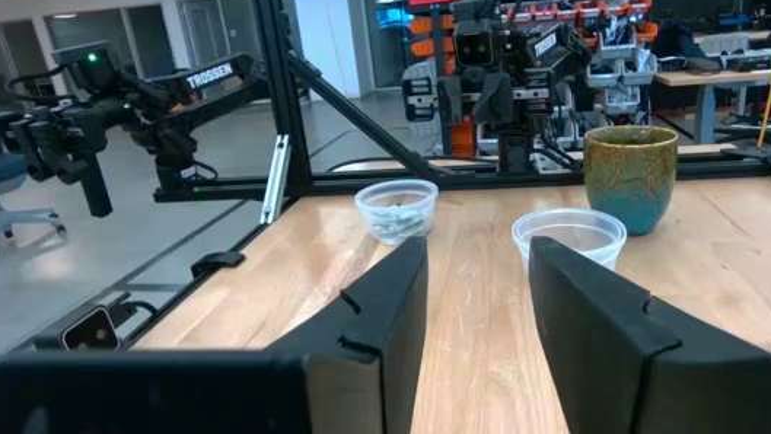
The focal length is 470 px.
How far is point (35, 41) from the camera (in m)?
5.11
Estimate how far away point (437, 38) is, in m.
2.62
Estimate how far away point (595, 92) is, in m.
2.24
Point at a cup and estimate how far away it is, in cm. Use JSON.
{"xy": [630, 152], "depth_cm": 48.7}
